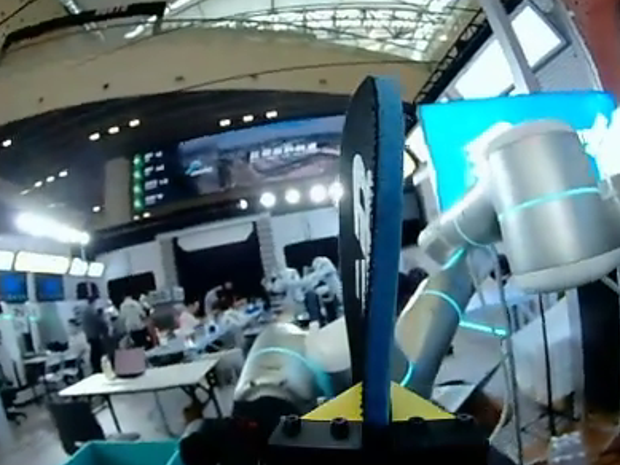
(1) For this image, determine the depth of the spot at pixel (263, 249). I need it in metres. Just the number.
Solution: 6.65
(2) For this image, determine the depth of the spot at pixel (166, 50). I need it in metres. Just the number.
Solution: 5.10
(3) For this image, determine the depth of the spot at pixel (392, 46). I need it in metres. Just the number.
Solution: 5.46
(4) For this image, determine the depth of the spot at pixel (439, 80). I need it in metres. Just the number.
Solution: 4.88
